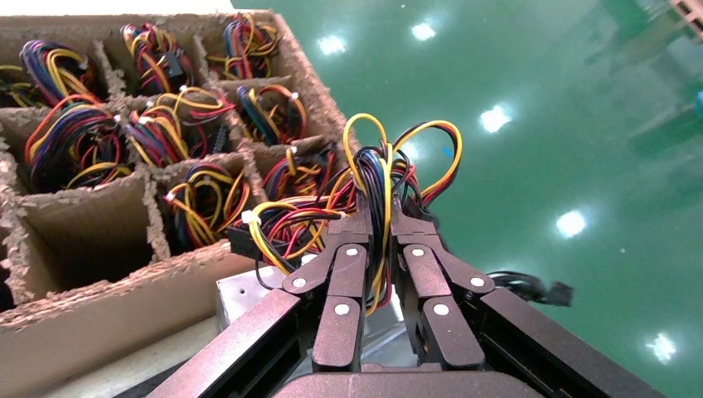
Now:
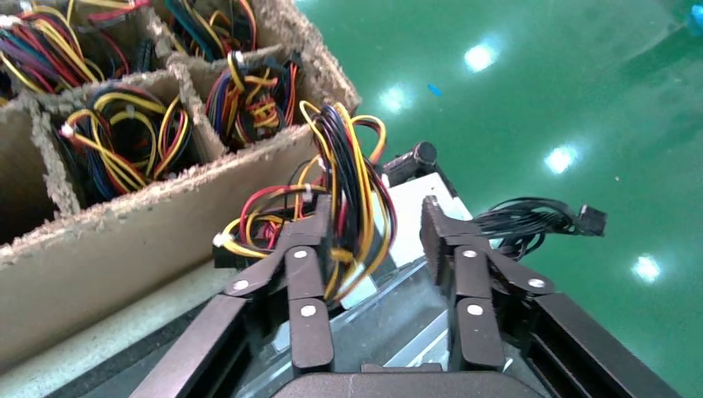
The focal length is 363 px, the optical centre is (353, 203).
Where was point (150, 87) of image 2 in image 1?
[224, 164]
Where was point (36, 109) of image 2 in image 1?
[148, 178]
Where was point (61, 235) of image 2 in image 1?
[162, 274]
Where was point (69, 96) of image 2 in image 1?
[170, 169]
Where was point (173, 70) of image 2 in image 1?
[242, 153]
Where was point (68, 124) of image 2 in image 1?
[171, 193]
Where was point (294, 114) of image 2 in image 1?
[327, 187]
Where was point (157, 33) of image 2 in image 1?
[233, 123]
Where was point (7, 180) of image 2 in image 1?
[114, 225]
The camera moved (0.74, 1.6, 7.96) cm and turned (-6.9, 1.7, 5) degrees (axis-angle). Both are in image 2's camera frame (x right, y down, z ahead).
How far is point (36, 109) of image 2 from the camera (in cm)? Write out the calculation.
In image 1: (148, 178)
Lens distortion: small
Corrected for the turn = (148, 178) rotated by (6.9, -1.7, -5) degrees = (127, 152)
Disparity in x = 127 - 36 = 91 px
Pixels from centre = 127 - 353 = -226 px
Depth = (focal length * move right - pixels from centre * move ahead) / disparity = (363 * 0.74 - (-226) * 7.96) / 91 = (268.62 - (-1798.96)) / 91 = 2067.58 / 91 = 22.7 cm
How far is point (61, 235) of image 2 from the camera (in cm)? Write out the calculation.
In image 1: (162, 274)
Lens distortion: small
Corrected for the turn = (162, 274) rotated by (6.9, -1.7, -5) degrees = (157, 247)
Disparity in x = 157 - 61 = 96 px
Pixels from centre = 157 - 353 = -196 px
Depth = (focal length * move right - pixels from centre * move ahead) / disparity = (363 * 0.74 - (-196) * 7.96) / 96 = (268.62 - (-1560.16)) / 96 = 1828.78 / 96 = 19.0 cm
